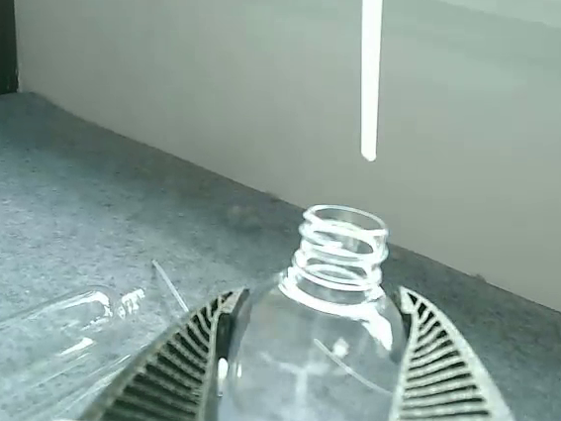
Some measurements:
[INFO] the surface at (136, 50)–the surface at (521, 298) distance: 54.0 cm.
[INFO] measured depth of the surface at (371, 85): 45.5 cm.
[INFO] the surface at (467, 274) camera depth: 45.6 cm.
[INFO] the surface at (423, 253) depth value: 47.7 cm.
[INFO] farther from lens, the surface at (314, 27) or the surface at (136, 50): The surface at (136, 50).
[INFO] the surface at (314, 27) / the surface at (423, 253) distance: 26.6 cm.
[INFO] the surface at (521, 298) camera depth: 43.3 cm.
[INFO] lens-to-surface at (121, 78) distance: 61.6 cm.
